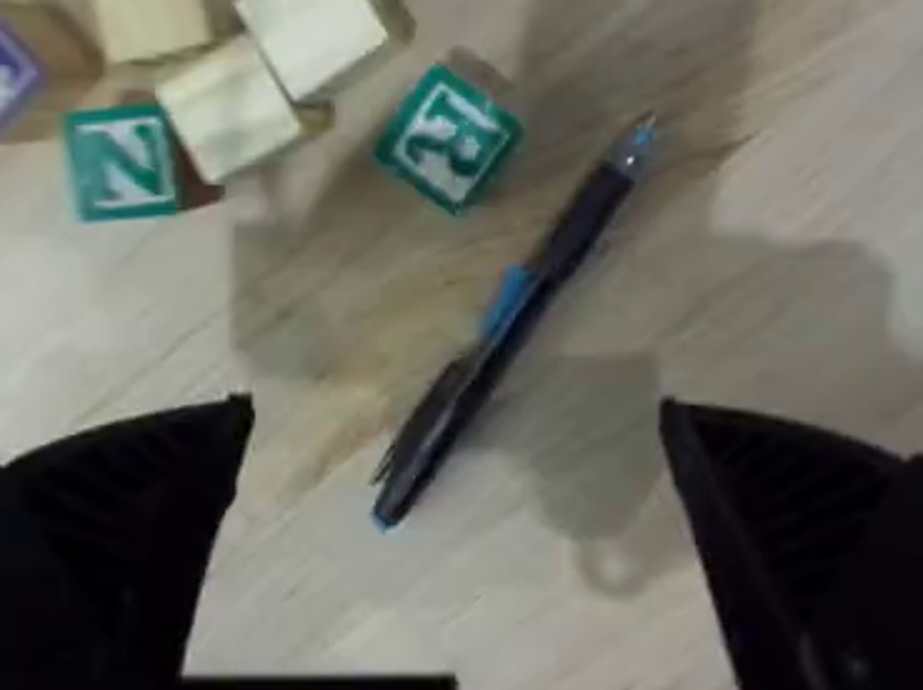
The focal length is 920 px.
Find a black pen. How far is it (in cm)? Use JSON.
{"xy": [531, 281], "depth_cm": 25.9}
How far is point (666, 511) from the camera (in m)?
0.279
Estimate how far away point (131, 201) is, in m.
0.246
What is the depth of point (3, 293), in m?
0.290
